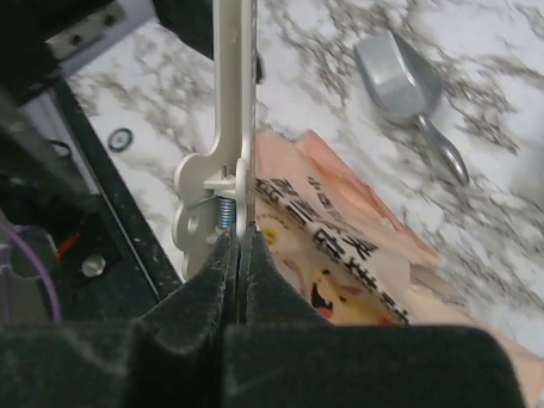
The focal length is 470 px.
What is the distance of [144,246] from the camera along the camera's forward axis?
57.9 cm

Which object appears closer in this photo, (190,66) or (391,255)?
(391,255)

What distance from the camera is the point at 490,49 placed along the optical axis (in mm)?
565

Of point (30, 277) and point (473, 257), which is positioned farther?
point (30, 277)

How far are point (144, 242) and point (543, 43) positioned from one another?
539mm

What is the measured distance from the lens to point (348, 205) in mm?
412

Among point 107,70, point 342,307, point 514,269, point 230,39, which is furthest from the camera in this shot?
point 107,70

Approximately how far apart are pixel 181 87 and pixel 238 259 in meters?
0.597

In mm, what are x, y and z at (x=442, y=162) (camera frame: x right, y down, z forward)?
(189, -46, 522)

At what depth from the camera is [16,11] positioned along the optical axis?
0.618 ft

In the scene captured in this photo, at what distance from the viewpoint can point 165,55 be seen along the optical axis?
712 millimetres

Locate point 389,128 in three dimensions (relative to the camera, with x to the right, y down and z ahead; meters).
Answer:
(0.140, -0.090, 0.557)

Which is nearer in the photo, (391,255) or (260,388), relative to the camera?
(260,388)

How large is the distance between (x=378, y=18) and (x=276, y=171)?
0.366m

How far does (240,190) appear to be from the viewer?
0.477 feet

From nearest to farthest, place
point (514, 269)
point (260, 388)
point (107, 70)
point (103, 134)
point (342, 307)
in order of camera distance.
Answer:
point (260, 388) → point (342, 307) → point (514, 269) → point (103, 134) → point (107, 70)

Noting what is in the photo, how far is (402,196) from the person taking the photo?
518 millimetres

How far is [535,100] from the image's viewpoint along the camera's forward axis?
523mm

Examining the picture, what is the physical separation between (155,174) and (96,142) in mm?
123

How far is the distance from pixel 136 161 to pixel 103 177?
2.02 inches

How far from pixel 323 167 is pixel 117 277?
302mm

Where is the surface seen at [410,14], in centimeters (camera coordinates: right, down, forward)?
(18.7, -25.5, 61.9)

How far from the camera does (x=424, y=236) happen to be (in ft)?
1.620
